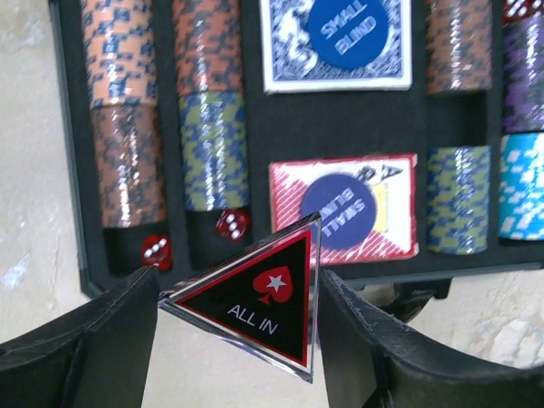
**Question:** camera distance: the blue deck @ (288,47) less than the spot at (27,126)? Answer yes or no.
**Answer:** yes

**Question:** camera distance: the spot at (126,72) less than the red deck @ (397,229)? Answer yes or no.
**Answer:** yes

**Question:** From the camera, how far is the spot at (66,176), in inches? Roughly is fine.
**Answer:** ~11 inches

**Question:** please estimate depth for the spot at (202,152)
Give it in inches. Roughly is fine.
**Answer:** ~9 inches

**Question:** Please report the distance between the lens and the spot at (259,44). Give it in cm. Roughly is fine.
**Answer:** ~24 centimetres

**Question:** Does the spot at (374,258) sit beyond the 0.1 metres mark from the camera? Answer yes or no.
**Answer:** yes

